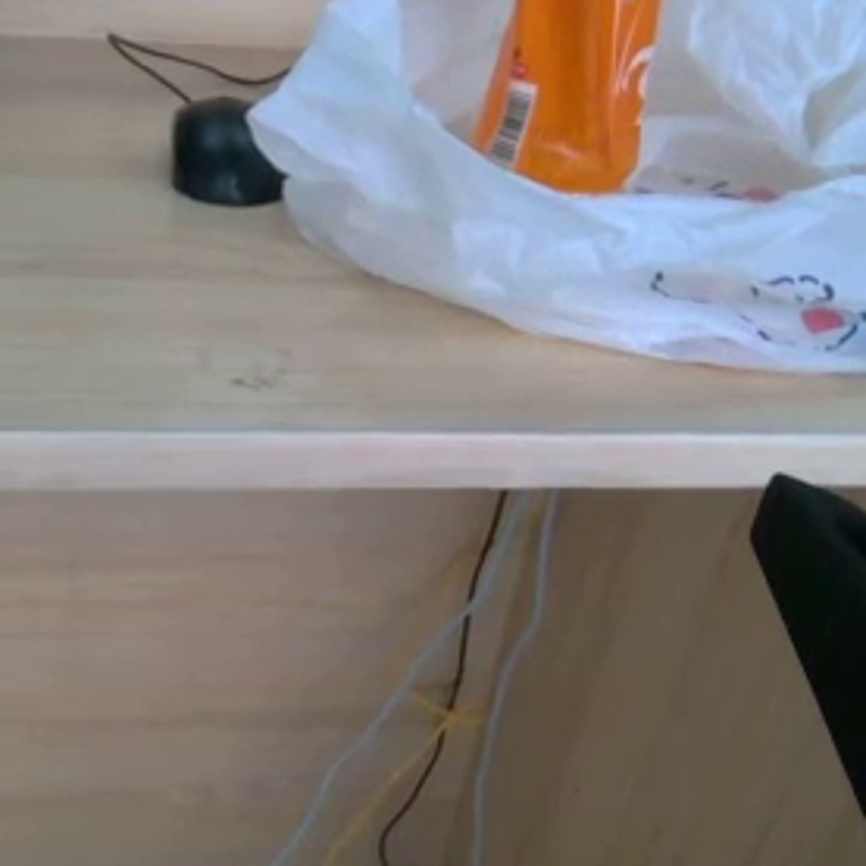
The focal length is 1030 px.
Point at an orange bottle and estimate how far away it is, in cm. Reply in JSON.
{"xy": [564, 92], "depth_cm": 40.1}
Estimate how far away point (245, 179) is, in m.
0.427
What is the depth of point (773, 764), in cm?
58.6
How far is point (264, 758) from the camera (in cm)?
106.7
